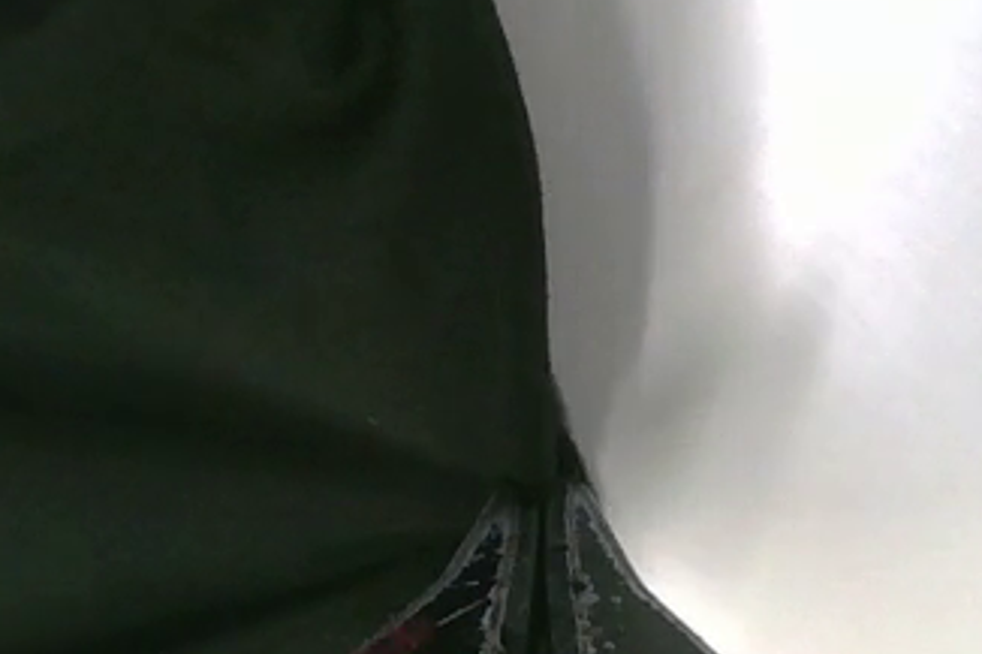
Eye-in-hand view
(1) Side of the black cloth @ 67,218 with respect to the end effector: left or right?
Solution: Easy: left.
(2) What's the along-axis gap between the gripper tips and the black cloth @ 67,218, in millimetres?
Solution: The black cloth @ 67,218: 11 millimetres.
